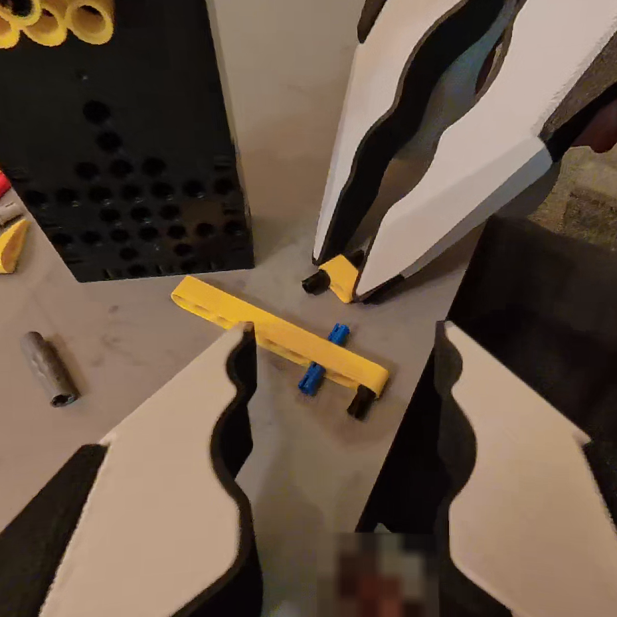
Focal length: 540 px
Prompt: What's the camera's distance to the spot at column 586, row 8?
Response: About 132 mm

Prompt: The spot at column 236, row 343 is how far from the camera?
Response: About 123 mm

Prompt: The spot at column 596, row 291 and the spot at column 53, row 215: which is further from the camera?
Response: The spot at column 596, row 291

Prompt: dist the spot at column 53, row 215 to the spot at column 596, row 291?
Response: About 276 mm

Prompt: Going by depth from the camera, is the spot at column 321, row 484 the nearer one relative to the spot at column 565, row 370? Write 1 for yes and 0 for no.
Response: 1

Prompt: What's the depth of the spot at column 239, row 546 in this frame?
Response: About 71 mm

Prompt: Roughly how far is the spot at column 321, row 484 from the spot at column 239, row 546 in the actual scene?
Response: About 73 mm

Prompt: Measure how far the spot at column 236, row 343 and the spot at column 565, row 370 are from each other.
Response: About 210 mm

